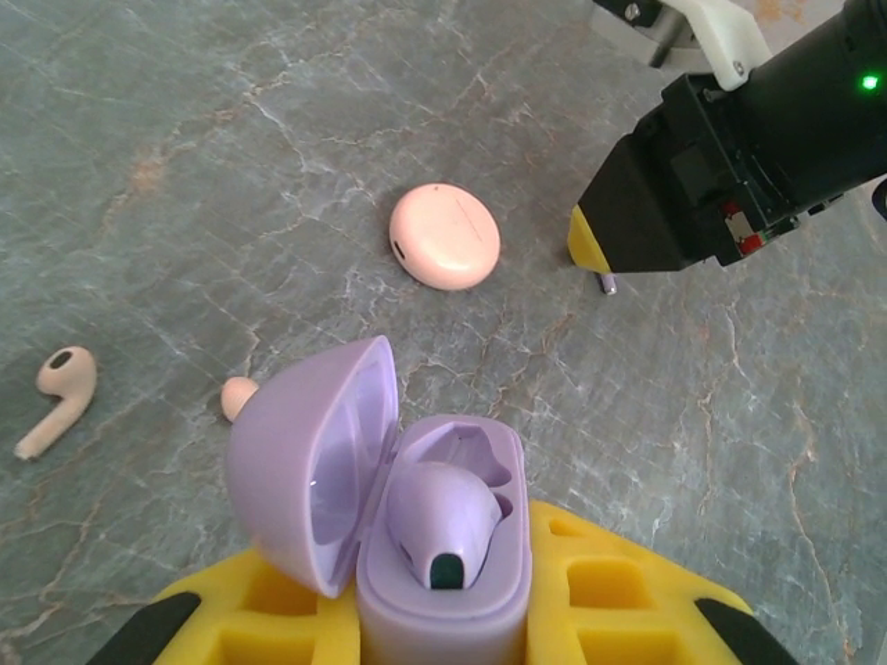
Edge to edge, how wide is the closed pink case at <444, 236>?
48 mm.
In three-dimensional space, how far apart are the open lilac case at <444, 625> and the closed pink case at <444, 236>?
185 mm.
Please report the distance between the lens and the pink bud at <78, 383>.
156 mm.
